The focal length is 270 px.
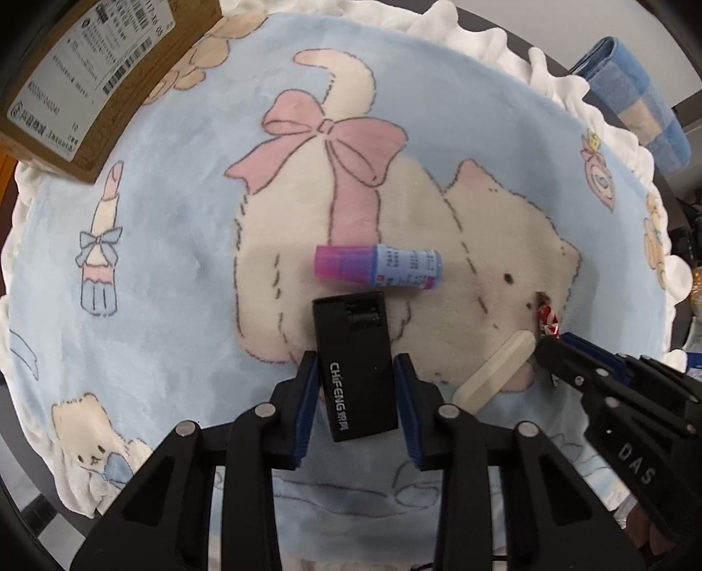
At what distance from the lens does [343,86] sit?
0.14 m

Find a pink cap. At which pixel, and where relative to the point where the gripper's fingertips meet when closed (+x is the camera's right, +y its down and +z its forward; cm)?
(342, 264), offset (-0.6, -4.6, -1.6)

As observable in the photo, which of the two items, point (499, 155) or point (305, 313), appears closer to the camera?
point (305, 313)

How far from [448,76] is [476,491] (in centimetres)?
23.7

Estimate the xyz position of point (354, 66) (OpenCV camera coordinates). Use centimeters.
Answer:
(-0.2, -15.5, 13.9)

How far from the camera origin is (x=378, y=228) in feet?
0.43

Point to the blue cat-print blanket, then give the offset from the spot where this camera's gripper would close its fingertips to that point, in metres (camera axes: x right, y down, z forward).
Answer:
[184,245], offset (-0.088, -0.058, -0.014)

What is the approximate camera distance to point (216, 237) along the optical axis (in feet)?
0.39

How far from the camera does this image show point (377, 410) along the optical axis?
0.369 ft

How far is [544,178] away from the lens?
15.1 cm

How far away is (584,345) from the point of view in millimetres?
117

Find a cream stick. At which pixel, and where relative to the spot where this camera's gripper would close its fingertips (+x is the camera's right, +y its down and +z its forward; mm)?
[496, 374], offset (72, 9, -8)

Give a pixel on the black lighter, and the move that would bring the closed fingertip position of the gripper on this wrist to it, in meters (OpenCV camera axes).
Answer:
(356, 368), offset (0.000, -0.001, -0.018)

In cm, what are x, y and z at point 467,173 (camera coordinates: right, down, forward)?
(6.6, -7.0, 14.1)

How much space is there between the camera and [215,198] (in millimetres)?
121

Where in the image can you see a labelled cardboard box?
(101, 74)

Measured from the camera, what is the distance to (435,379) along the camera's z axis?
0.13 metres

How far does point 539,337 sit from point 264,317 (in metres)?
0.16

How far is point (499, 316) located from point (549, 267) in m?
0.06

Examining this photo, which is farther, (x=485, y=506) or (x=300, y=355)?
(x=300, y=355)

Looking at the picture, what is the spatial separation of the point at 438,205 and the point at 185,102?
0.587 ft

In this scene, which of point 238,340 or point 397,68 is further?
point 397,68
